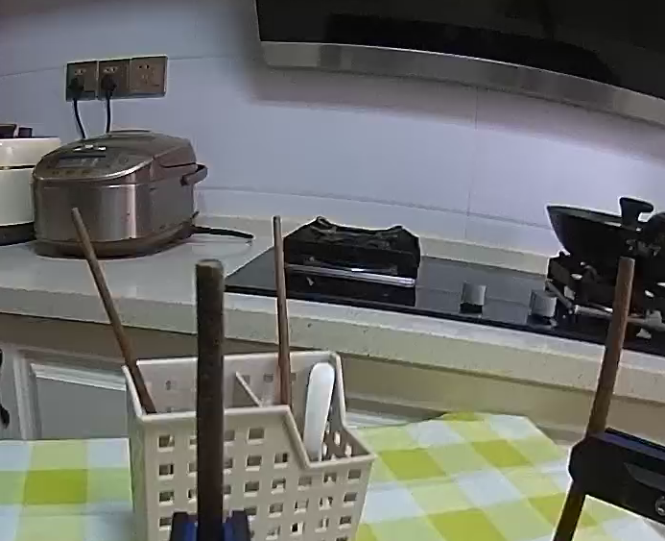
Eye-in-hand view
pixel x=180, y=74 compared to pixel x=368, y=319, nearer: Pixel x=368, y=319.
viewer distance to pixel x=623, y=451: 16 centimetres.
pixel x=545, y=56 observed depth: 104 centimetres.
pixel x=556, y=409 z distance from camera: 69 centimetres.
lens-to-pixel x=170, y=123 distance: 128 centimetres.
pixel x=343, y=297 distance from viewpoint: 79 centimetres.
